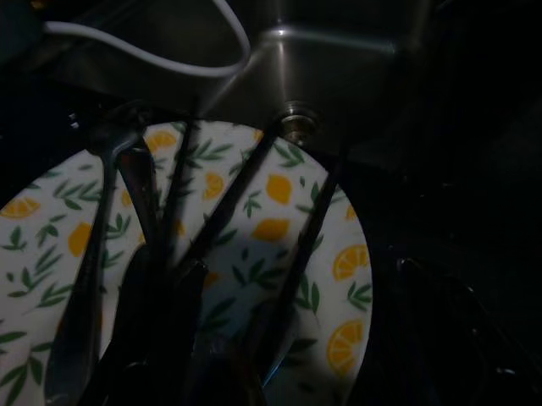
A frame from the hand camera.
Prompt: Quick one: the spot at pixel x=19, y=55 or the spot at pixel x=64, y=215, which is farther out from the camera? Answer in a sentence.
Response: Between the spot at pixel x=19, y=55 and the spot at pixel x=64, y=215, the one that lies farther from the camera is the spot at pixel x=19, y=55.

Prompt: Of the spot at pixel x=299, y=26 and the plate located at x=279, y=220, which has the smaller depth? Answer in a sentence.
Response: Of the spot at pixel x=299, y=26 and the plate located at x=279, y=220, nearest the camera position is the plate located at x=279, y=220.

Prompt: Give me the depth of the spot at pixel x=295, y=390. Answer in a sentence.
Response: The spot at pixel x=295, y=390 sits 0.117 m from the camera.

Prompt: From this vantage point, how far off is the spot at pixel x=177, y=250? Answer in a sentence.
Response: The spot at pixel x=177, y=250 is at a depth of 0.157 m.

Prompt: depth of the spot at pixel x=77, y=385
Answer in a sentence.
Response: In camera coordinates, the spot at pixel x=77, y=385 has a depth of 0.124 m.

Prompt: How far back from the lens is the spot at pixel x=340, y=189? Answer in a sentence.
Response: Relative to the camera, the spot at pixel x=340, y=189 sits at a depth of 0.166 m.

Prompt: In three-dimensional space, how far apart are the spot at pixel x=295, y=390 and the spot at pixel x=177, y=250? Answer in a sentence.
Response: Going straight from the spot at pixel x=295, y=390 to the spot at pixel x=177, y=250 covers 0.078 m.

